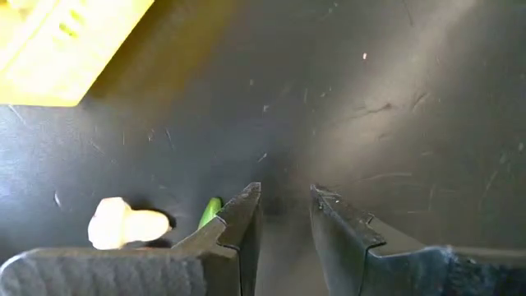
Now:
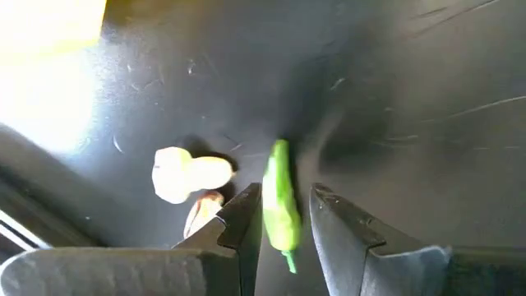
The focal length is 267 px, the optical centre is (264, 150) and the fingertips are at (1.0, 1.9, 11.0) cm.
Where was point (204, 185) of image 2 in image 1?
[139, 237]
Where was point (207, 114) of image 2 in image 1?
[157, 174]
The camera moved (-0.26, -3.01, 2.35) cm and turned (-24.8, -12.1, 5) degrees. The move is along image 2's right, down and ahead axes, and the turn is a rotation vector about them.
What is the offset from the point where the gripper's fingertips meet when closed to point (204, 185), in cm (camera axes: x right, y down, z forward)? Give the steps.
Same point in image 1: (139, 237)
Lens distortion: small
Corrected for the turn = (139, 237) rotated by (24.8, 12.1, -5) degrees = (209, 123)
Shift in y = 123 - 185 = -62 px
Pixels from centre = 123 - 150 = -27 px
Depth = (focal length * move down - pixels from centre * move ahead) / shift = (267 * (-3.01) - (-27) * 2.35) / (-62) = (-803.67 - (-63.45)) / (-62) = -740.22 / (-62) = 11.9 cm
Right of the camera = (x - centre x) * depth / focal length = (204 - 264) * 11.9 / 267 = -2.7 cm
Down from the camera = (y - centre y) * depth / focal length = (185 - 150) * 11.9 / 267 = 1.6 cm
Offset = (right, down, depth) - fingertips = (-2.7, 1.6, 11.9) - (1.0, 1.9, 11.0) = (-3.7, -0.3, 0.9) cm
Between the fingers? maybe
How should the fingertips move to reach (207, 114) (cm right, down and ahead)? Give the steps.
Same point in image 1: (157, 174)
Lens distortion: small
Corrected for the turn = (157, 174) rotated by (24.8, 12.1, -5) degrees = (213, 63)
Shift in y = 63 - 114 = -51 px
Pixels from centre = 63 - 150 = -87 px
Depth = (focal length * move down - pixels from centre * move ahead) / shift = (267 * (-3.01) - (-87) * 2.35) / (-51) = (-803.67 - (-204.45)) / (-51) = -599.22 / (-51) = 11.7 cm
Right of the camera = (x - centre x) * depth / focal length = (207 - 264) * 11.7 / 267 = -2.5 cm
Down from the camera = (y - centre y) * depth / focal length = (114 - 150) * 11.7 / 267 = -1.6 cm
Offset = (right, down, depth) - fingertips = (-2.5, -1.6, 11.7) - (1.0, 1.9, 11.0) = (-3.5, -3.5, 0.7) cm
Between the fingers? no
